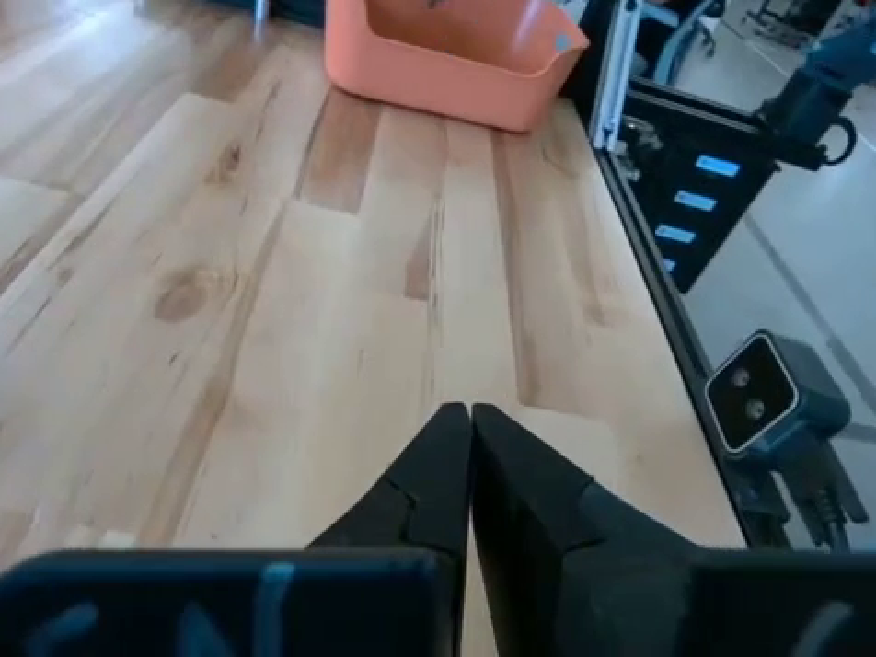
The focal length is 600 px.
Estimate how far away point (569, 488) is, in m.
0.072
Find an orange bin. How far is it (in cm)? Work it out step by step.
Pixel: (446, 69)
Endpoints: (326, 63), (575, 63)
Apparent size = 575 − 326 = 249 px
Physical size ≈ 19.0 cm
Distance = focal length × physical size / apparent size = 600 × 19.0 / 249 = 45.8 cm
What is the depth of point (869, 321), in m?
2.192
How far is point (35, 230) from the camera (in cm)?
26.7
